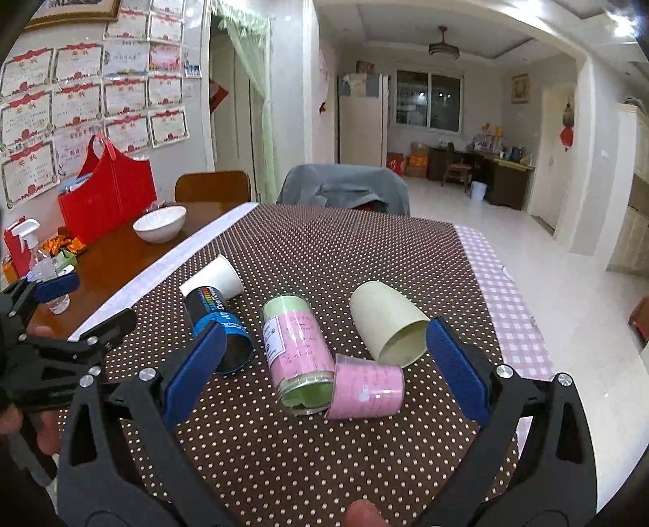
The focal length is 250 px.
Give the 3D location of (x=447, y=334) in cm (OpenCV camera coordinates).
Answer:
(5.0, 3.4, 9.0)

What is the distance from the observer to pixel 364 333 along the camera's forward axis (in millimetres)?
275

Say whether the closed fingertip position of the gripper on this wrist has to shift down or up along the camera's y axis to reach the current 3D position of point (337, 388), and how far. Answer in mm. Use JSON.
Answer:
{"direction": "down", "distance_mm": 83}

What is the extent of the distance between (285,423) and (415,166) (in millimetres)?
4758

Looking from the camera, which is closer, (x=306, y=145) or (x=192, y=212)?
(x=192, y=212)

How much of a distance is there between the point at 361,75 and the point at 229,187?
3.213 m

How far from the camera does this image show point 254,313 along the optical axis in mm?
360

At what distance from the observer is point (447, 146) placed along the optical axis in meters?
4.082

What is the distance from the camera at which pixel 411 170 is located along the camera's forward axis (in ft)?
14.213

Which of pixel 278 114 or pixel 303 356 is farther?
pixel 278 114

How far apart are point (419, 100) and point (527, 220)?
2925 millimetres

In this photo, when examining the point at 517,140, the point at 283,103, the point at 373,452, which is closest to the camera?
the point at 373,452

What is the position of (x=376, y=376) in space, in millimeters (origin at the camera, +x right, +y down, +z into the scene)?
(46, 115, 206)

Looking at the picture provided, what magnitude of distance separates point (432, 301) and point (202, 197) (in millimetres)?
990

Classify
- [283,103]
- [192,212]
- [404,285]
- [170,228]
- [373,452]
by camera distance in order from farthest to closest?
[283,103], [192,212], [170,228], [404,285], [373,452]

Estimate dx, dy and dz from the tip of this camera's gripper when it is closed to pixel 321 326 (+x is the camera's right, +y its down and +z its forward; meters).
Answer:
(-0.007, 0.068, 0.208)

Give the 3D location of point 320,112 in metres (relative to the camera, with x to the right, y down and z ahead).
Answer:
(-0.053, -1.498, 2.410)

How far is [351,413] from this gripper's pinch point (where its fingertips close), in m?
0.132

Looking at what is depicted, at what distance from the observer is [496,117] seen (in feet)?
11.490

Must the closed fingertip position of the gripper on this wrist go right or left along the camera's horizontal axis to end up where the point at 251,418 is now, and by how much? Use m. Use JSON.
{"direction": "left", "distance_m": 0.079}

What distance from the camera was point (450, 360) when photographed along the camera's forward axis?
83mm

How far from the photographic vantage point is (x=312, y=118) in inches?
84.39

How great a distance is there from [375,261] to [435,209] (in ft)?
8.786

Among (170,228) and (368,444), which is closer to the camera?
(368,444)

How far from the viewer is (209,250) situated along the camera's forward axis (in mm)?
524

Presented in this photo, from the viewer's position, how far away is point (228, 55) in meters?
1.684

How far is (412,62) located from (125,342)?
5260 millimetres
